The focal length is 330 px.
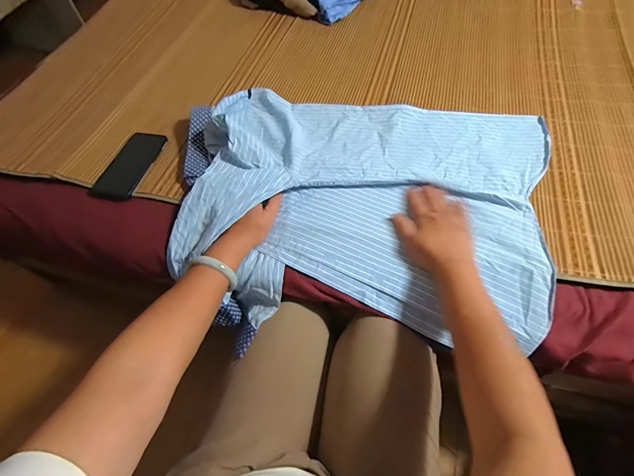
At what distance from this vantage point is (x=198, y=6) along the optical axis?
919mm

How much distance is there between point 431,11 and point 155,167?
2.651ft

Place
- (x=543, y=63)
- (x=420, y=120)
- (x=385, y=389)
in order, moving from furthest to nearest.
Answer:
(x=543, y=63) > (x=420, y=120) > (x=385, y=389)

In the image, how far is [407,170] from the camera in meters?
0.587

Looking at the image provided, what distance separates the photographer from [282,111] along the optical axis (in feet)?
2.177

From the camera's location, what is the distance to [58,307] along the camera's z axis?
1.003m

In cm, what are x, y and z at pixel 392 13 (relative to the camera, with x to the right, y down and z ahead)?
(20.0, -59.4, 88.4)

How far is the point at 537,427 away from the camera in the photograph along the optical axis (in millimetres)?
286

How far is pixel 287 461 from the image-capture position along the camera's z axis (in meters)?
0.451

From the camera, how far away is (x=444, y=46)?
0.810m

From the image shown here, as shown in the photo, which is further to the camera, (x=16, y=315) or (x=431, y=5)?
(x=16, y=315)

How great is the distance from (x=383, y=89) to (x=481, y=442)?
65.9 centimetres

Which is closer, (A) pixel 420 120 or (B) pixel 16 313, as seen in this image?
(A) pixel 420 120

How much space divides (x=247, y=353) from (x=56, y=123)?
66.6 cm

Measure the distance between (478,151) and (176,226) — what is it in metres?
0.551

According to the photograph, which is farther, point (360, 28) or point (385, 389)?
point (360, 28)

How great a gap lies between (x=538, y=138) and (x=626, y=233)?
22.2 centimetres

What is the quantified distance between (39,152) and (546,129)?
39.88 inches

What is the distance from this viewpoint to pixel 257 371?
0.475 metres

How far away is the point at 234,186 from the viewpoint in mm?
560

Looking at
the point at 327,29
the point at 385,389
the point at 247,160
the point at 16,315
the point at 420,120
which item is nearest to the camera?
the point at 385,389

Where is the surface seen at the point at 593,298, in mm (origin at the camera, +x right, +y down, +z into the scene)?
(380, 83, 459)

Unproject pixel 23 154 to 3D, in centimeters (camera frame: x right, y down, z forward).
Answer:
(-60.4, -17.3, 68.8)
